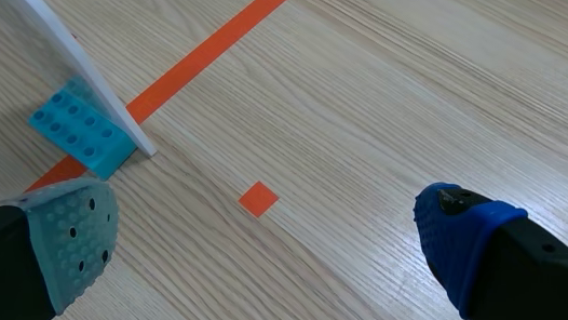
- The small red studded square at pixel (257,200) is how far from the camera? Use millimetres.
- 287 mm
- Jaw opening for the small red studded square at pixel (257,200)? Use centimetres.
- 2.0 cm
